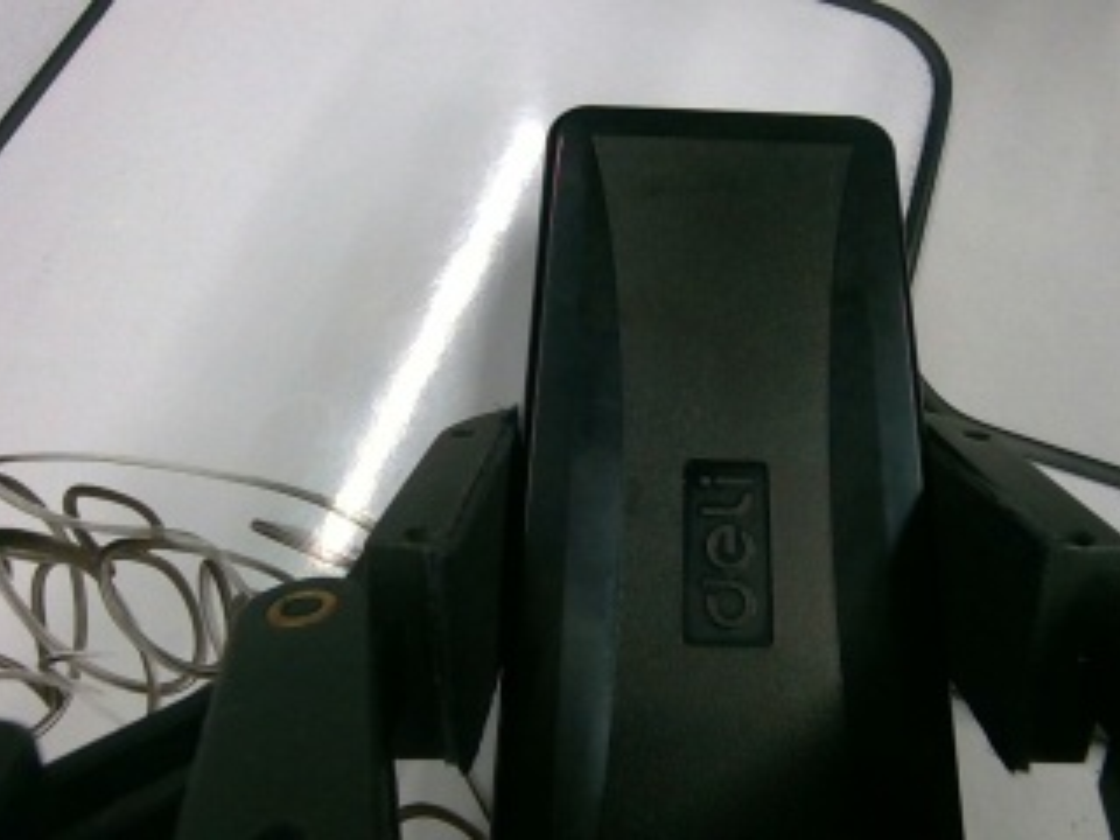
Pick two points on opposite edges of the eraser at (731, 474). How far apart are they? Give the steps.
Actual span ≈ 4.1 cm
Edges: (530, 474), (918, 474)
Span in pixels = 918 - 530 = 388 px
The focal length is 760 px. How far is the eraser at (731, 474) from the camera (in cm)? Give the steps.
Depth = focal length · actual span / span in pixels = 760 · 4.1 / 388 = 8.0 cm
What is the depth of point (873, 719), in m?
0.07
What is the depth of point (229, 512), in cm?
11.5
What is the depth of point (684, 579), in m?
0.08
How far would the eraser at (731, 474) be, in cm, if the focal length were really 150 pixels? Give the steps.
Depth = focal length · actual span / span in pixels = 150 · 4.1 / 388 = 1.6 cm
